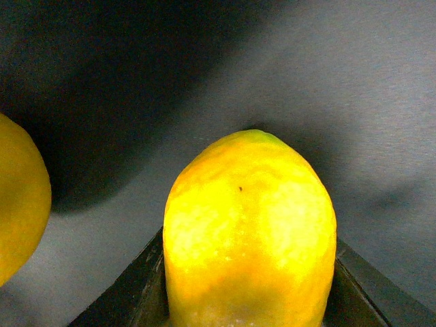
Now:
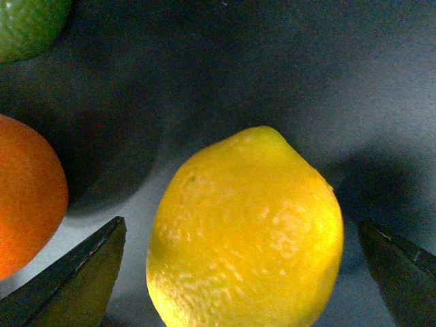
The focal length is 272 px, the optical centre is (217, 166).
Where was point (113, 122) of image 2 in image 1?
out of view
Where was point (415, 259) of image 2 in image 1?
on the gripper
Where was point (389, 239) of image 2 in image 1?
on the gripper
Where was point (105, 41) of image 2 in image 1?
out of view
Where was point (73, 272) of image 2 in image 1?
on the gripper
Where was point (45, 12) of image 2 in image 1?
out of view
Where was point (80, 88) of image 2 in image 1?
out of view
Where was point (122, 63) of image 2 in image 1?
out of view
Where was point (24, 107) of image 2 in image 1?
out of view
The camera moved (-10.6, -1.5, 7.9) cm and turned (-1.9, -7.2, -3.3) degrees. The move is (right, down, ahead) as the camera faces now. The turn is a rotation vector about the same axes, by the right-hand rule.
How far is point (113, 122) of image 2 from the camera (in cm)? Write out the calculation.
Same point in image 1: out of view, so can't triangulate
Depth: about 15.2 cm
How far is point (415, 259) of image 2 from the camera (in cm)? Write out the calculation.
Same point in image 1: it moves with the camera, so can't triangulate
Depth: about 7.6 cm
